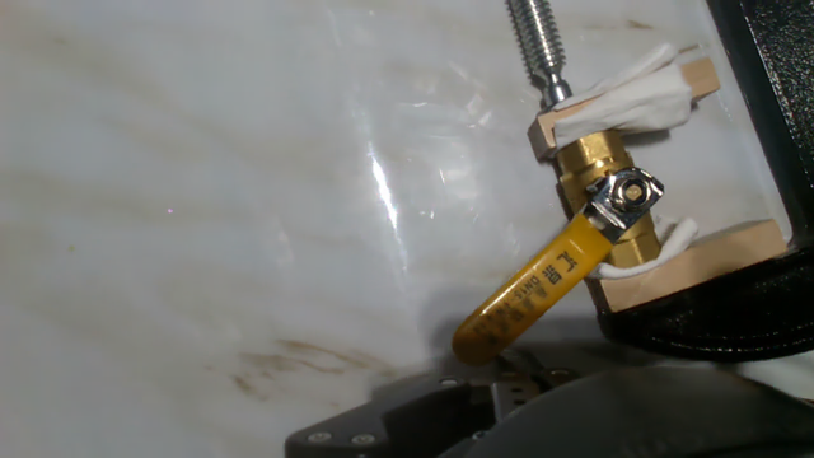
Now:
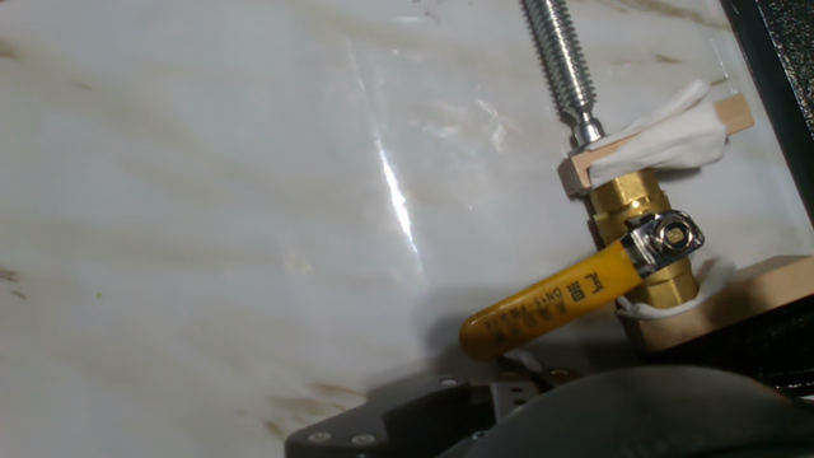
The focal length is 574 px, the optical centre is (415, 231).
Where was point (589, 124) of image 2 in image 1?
[557, 85]
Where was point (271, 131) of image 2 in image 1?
[246, 91]
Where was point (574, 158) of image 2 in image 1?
[540, 117]
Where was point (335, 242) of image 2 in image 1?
[306, 201]
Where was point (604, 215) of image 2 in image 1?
[569, 175]
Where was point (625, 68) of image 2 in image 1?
[597, 34]
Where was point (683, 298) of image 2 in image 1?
[645, 258]
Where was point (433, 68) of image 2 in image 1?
[407, 31]
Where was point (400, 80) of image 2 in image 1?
[374, 43]
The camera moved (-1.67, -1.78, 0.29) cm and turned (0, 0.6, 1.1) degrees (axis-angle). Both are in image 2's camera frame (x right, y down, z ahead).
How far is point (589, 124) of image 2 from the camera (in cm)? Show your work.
Match in image 1: (557, 85)
Lens distortion: small
Corrected for the turn = (557, 85) rotated by (0, -0.6, -1.1) degrees = (548, 83)
Parallax in x = 548 − 589 = -41 px
Pixels from centre = 548 − 415 = 133 px
Depth = (focal length × move right − pixels from centre × move ahead) ÷ parallax = (574 × (-1.67) − 133 × 0.29) ÷ (-41) = (-958.58 − 38.57) ÷ (-41) = -997.15 ÷ (-41) = 24.3 cm
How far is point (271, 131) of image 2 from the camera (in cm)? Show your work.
Match in image 1: (246, 91)
Lens distortion: small
Corrected for the turn = (246, 91) rotated by (0, -0.6, -1.1) degrees = (237, 94)
Parallax in y = 94 − 131 = -37 px
Pixels from centre = 94 − 231 = -137 px
Depth = (focal length × move down − pixels from centre × move ahead) ÷ parallax = (574 × (-1.78) − (-137) × 0.29) ÷ (-37) = (-1021.72 − (-39.73)) ÷ (-37) = -981.99 ÷ (-37) = 26.5 cm
